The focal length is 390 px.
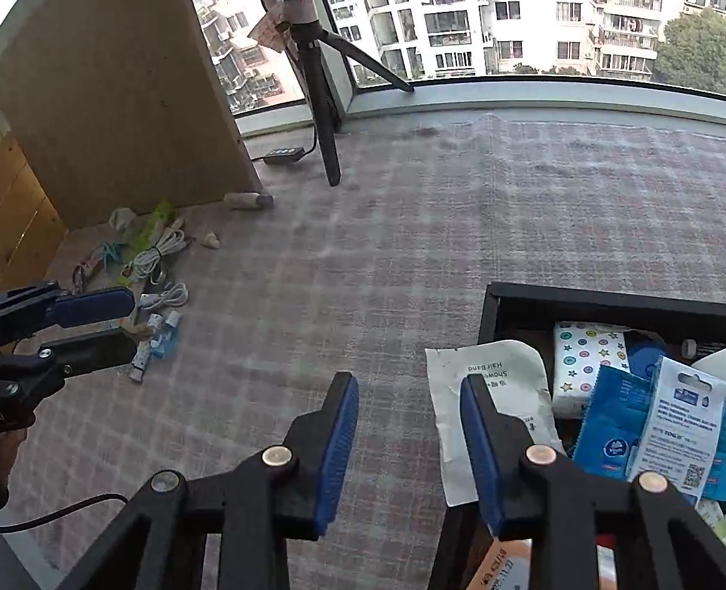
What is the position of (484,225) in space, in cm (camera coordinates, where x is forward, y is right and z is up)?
(33.7, 11.1, 6.4)

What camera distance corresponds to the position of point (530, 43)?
0.37 metres

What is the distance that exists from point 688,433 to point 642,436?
3.2 centimetres

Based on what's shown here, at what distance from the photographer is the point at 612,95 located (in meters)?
0.36

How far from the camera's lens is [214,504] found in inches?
2.68

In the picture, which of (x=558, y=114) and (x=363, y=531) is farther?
(x=558, y=114)

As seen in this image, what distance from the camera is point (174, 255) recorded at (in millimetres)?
457

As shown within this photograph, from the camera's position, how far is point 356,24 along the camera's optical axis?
1.310 feet

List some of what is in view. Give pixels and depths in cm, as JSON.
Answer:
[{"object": "wooden board", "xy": [113, 73], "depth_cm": 35.1}, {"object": "black tray", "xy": [657, 304], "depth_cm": 20.6}]

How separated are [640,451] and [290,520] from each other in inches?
7.65

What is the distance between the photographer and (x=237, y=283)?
39.4 centimetres

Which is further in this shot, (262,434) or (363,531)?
(262,434)

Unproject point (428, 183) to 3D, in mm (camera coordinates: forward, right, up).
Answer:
(386, 67, 117)

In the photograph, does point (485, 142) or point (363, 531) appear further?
point (485, 142)

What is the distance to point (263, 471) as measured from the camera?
0.245 ft

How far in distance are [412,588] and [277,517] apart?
0.22 meters

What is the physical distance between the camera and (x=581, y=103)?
14.79 inches

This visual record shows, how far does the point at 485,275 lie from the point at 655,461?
203 mm
